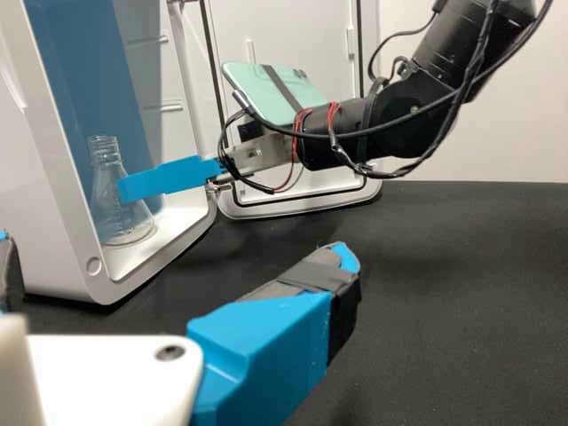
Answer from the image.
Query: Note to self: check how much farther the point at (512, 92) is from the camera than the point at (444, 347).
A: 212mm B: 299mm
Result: B
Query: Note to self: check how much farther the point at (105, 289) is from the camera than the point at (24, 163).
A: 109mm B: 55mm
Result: B
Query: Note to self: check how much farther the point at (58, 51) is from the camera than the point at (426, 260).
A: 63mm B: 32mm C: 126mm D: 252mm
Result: C
